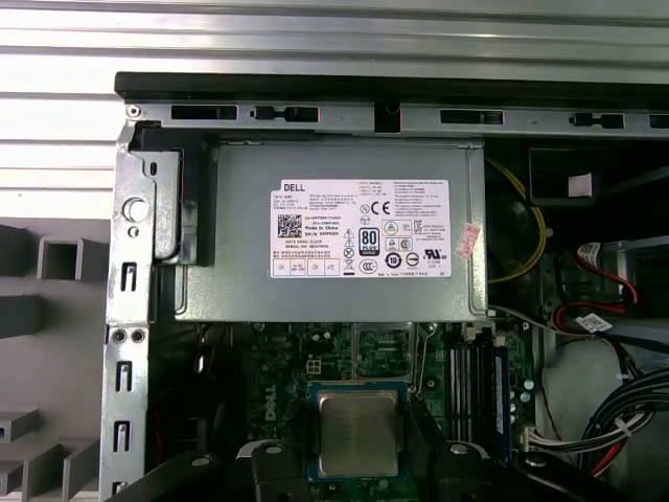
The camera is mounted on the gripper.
Q: Identify the one closer to the camera: the spot at pixel <326, 360> or the cpu at <359, 432>.
A: That would be the cpu at <359, 432>.
Q: Give me the range from the camera to the power supply at <329, 235>. Measure in millimeters. No need to be exact.
A: That's 179 millimeters.
Q: Can you tell if the spot at pixel <488, 70> is closer to the camera than the spot at pixel <589, 88>?
A: no
Q: Say which is more distant from the camera: the spot at pixel <302, 402> or the spot at pixel <470, 240>.
A: That would be the spot at pixel <470, 240>.
